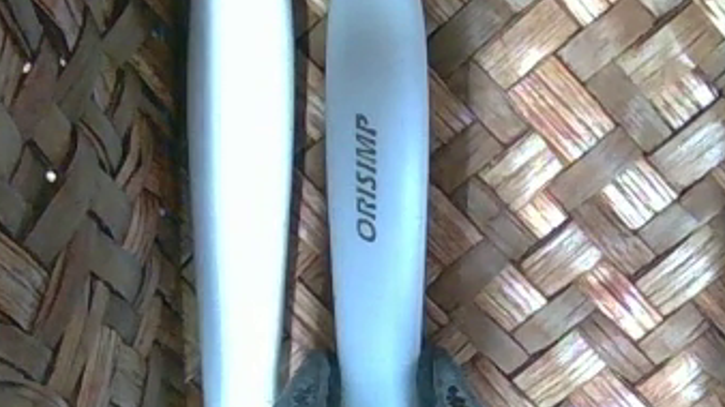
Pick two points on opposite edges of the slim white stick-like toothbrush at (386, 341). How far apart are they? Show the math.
Actual size ≈ 1.2 cm
Endpoints: (337, 341), (419, 341)
Apparent size = 419 − 337 = 82 px
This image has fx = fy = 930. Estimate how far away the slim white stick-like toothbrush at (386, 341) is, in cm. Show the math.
Depth = focal length × actual size ÷ apparent size = 930 × 1.2 ÷ 82 = 13.6 cm
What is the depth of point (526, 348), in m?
0.15
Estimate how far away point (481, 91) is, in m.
0.14
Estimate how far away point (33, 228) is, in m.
0.10
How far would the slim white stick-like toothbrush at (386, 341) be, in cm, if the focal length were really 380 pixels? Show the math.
Depth = focal length × actual size ÷ apparent size = 380 × 1.2 ÷ 82 = 5.6 cm
